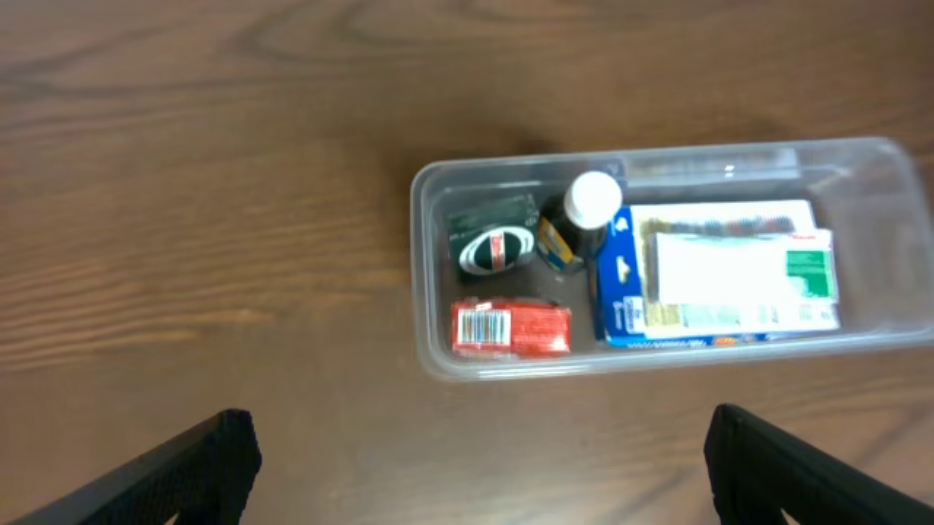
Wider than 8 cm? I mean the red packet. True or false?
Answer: false
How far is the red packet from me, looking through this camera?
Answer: 28.3 cm
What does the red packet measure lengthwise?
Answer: 6.9 cm
